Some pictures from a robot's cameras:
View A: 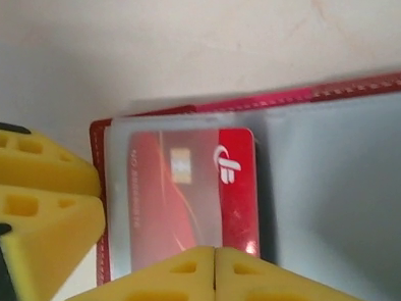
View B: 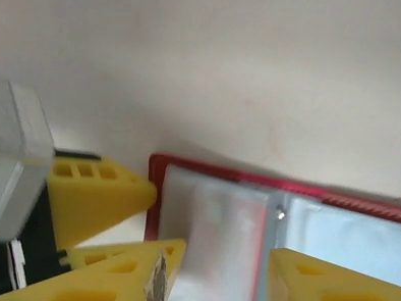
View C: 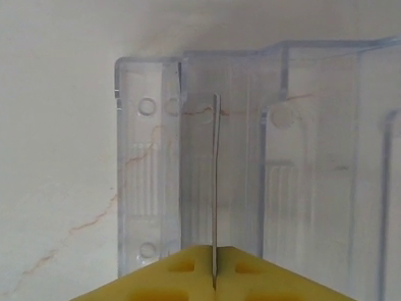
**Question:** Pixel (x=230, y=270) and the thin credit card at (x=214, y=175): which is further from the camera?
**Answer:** thin credit card at (x=214, y=175)

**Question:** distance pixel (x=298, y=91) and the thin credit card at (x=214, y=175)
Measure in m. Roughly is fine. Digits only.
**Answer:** 0.05

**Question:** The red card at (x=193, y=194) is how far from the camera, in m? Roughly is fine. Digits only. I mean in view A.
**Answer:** 0.13

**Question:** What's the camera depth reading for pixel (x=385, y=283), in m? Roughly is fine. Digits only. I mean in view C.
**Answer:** 0.18

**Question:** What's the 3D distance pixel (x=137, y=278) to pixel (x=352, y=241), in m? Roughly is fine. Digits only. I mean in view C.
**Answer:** 0.12

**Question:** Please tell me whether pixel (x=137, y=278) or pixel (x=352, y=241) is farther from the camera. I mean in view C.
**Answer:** pixel (x=352, y=241)

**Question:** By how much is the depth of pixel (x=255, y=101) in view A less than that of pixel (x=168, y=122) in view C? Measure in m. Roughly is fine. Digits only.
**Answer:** 0.05

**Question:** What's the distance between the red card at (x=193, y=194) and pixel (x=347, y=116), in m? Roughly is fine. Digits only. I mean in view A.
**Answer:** 0.05

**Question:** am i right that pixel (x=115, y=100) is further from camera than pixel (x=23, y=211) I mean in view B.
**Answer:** yes

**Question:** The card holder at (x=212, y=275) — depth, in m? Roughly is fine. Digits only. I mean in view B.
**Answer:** 0.22

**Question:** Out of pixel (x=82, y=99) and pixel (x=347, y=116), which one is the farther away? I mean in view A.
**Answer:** pixel (x=82, y=99)

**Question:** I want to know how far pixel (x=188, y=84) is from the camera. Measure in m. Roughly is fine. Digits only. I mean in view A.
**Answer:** 0.14

